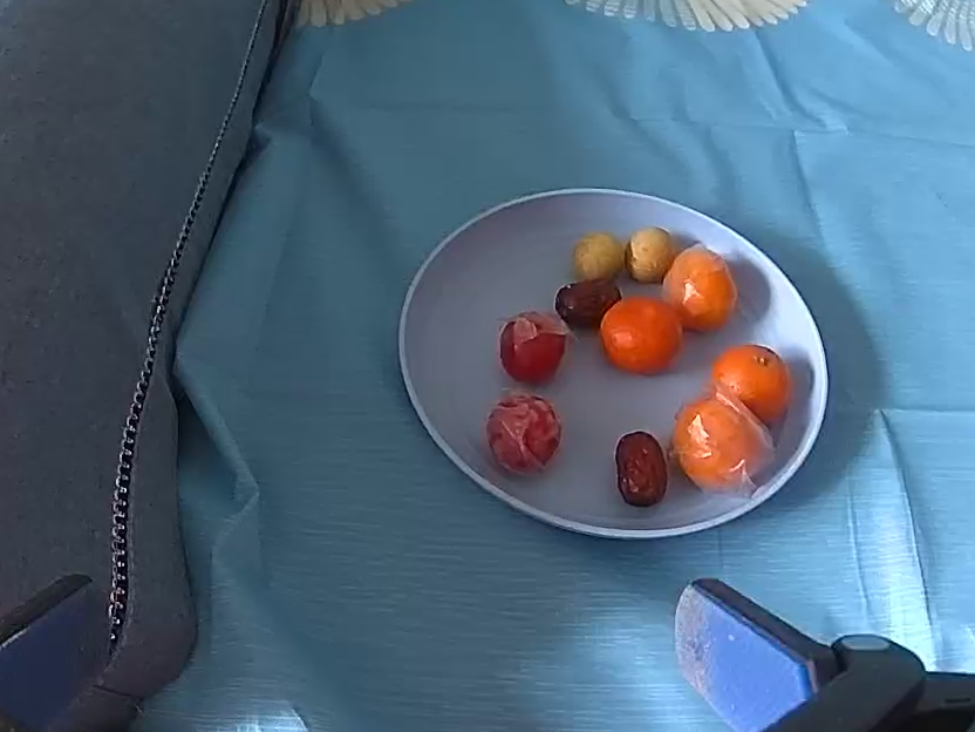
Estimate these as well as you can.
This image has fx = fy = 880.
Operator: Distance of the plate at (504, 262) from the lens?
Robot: Somewhere near 16.9 in.
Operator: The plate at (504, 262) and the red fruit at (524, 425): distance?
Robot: Approximately 4.2 in.
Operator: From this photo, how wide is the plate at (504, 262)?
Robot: It measures about 7.8 in.
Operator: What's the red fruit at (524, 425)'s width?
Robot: roughly 1.2 in
